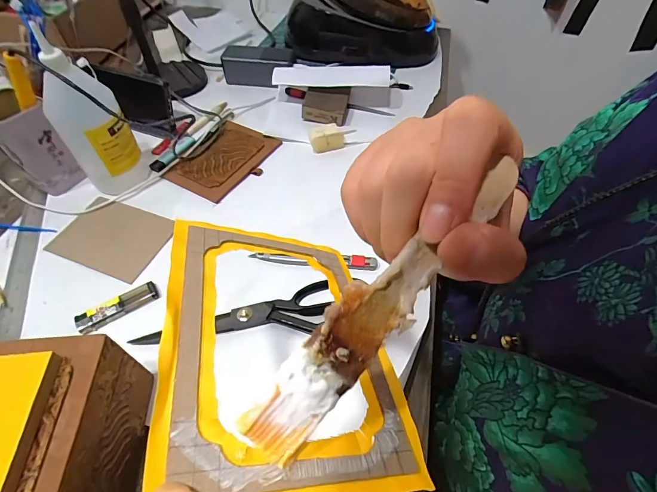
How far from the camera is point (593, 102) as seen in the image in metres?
0.876

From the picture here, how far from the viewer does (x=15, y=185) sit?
1.687 feet

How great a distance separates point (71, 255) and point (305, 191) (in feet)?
1.031

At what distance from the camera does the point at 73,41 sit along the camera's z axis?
63.8cm

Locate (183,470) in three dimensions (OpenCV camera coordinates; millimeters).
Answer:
(-47, 73, 117)

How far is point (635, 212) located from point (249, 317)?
0.322 metres

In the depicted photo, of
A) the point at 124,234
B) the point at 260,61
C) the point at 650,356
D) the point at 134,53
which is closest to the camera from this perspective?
the point at 650,356

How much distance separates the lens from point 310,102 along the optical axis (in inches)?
23.26

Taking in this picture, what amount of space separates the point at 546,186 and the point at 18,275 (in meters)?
0.568

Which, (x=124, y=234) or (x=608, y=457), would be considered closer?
(x=608, y=457)

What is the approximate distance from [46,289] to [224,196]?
0.761 ft

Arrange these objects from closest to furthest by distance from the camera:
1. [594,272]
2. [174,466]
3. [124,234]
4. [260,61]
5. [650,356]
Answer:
[174,466] → [650,356] → [594,272] → [124,234] → [260,61]

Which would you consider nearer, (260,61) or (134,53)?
(260,61)

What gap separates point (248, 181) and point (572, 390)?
44.1 centimetres

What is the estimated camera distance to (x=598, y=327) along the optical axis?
0.186m

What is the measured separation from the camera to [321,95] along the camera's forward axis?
0.607 metres

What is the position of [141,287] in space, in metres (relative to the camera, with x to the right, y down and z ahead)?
(-0.210, 0.047, 0.403)

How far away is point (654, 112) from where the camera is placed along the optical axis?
0.209 m

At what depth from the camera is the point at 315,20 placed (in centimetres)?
72.8

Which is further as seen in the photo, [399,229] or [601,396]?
[601,396]

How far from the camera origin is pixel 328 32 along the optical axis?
0.741 metres

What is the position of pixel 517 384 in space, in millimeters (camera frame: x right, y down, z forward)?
(116, 85, 221)

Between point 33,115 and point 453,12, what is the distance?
2.870 ft
